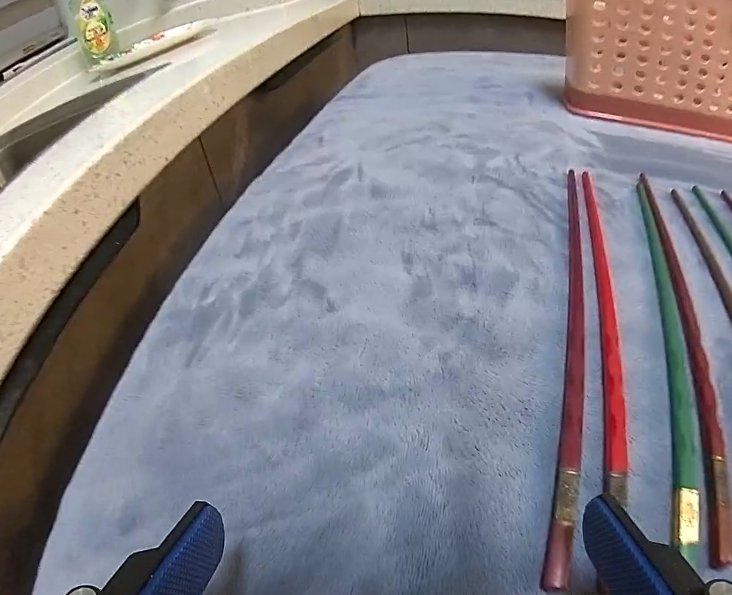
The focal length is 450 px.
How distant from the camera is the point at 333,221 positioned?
0.821 feet

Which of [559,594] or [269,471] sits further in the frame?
[269,471]

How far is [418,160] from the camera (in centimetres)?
29.0

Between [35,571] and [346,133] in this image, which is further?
[346,133]

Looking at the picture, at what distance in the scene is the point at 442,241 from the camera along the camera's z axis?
223mm

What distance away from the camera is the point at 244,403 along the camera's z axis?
0.558 ft

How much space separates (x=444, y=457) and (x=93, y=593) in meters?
0.11

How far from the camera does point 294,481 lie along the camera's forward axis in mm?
143

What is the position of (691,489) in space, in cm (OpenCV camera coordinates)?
(10.7, 5.9, 11.0)

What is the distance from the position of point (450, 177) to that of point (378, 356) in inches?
5.63

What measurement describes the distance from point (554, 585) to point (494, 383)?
0.08 metres

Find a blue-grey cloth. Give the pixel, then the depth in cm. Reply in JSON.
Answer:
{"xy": [362, 332], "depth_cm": 18.7}

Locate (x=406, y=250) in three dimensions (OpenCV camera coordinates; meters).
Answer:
(0.020, -0.024, 0.222)

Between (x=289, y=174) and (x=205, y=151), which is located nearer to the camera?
(x=289, y=174)

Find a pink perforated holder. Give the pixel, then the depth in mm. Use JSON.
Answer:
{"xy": [655, 67], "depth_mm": 278}

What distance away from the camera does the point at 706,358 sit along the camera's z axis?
14.9cm

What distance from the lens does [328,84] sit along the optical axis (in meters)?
0.61

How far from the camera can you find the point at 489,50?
68.8 cm

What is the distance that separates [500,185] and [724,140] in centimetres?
25.1

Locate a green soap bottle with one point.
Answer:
(93, 23)
